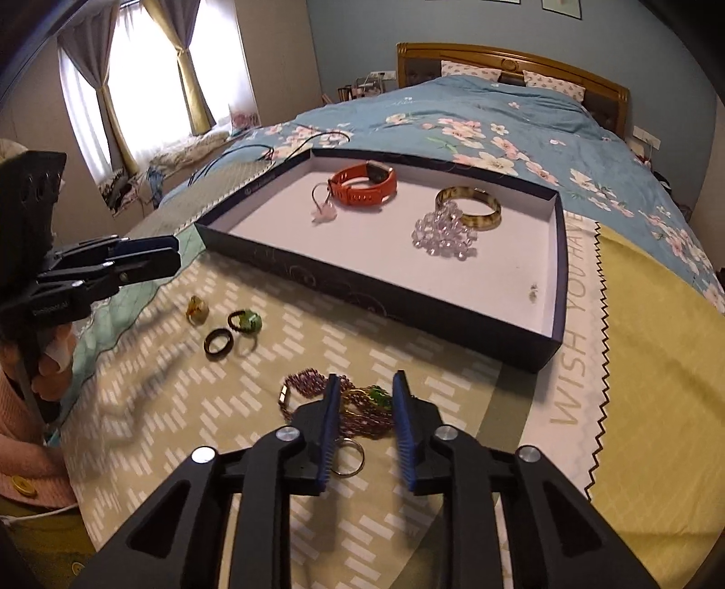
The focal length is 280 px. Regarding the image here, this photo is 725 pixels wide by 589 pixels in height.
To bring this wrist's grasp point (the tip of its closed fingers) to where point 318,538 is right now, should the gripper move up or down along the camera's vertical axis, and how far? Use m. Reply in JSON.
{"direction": "down", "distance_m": 0.063}

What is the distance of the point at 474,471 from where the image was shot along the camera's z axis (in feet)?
0.195

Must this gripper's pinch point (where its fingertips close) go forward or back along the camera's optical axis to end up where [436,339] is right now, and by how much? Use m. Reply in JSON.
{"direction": "forward", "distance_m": 0.024}

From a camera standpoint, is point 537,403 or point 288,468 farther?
point 537,403

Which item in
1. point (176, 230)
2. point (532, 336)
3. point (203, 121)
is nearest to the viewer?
point (532, 336)

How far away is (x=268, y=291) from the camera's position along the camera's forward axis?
0.194m

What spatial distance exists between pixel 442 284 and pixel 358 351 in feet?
0.237

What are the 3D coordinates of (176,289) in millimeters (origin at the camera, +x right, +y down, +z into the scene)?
(-169, -22, 210)

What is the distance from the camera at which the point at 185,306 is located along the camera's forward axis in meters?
0.195

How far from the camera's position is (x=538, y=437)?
0.109m

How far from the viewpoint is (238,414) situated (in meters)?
0.136

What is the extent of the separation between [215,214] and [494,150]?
0.573 meters

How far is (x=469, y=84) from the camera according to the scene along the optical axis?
1.219m

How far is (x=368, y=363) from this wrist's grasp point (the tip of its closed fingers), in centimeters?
2.2

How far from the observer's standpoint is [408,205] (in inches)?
9.59

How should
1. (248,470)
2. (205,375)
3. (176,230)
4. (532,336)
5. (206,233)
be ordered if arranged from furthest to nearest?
(176,230) > (206,233) > (205,375) > (532,336) > (248,470)

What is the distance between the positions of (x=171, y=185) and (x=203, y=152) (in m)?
0.352

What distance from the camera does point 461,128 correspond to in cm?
56.6

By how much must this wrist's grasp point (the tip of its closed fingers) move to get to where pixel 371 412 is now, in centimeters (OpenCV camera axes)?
(0.3, 1.0, -0.2)

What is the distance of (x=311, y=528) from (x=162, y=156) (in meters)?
2.442

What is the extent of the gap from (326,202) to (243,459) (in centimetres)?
22.2

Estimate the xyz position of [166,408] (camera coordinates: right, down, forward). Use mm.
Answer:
(-127, 61, 138)

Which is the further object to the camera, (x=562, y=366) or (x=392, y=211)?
(x=392, y=211)

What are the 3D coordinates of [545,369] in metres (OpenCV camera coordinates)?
(0.103, 0.031, 0.132)

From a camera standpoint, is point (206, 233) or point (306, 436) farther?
point (206, 233)

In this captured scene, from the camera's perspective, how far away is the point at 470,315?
0.126 m

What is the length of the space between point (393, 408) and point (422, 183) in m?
0.242
